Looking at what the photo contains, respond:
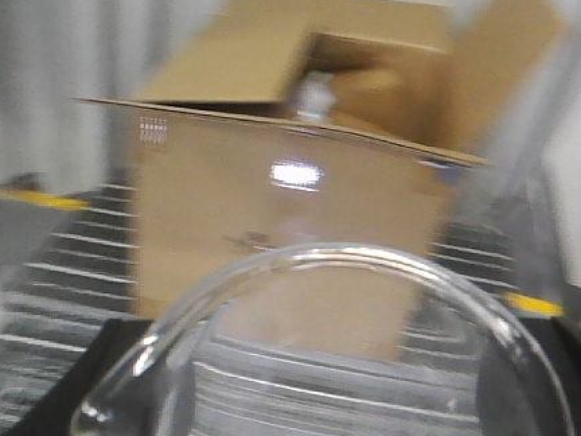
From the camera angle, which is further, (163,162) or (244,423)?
(163,162)

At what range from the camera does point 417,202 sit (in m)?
0.888

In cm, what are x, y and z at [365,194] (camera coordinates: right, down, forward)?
(10.0, -3.2, 88.5)

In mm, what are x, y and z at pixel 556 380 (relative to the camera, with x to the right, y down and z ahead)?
(39, 24, 96)

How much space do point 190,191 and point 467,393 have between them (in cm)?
81.1

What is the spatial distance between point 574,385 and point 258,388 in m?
0.051

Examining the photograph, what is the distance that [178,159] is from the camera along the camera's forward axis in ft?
2.901

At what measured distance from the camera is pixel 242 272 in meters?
0.112

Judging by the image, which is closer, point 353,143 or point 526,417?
point 526,417

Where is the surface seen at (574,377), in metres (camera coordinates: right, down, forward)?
(0.041, 0.023, 0.096)

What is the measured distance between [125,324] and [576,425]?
0.071 meters

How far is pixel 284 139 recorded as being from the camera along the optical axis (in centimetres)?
86.8

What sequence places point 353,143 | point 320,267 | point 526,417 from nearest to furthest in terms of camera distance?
point 526,417 < point 320,267 < point 353,143

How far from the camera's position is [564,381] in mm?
95

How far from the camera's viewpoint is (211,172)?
0.887m

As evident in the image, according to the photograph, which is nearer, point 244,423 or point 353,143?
point 244,423

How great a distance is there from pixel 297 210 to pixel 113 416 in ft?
2.569

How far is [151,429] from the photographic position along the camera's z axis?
0.094 meters

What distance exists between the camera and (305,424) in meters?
0.116

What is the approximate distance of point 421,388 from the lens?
11.4 centimetres

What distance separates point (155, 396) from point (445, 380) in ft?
0.159

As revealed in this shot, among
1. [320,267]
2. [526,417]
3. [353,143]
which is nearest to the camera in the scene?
[526,417]
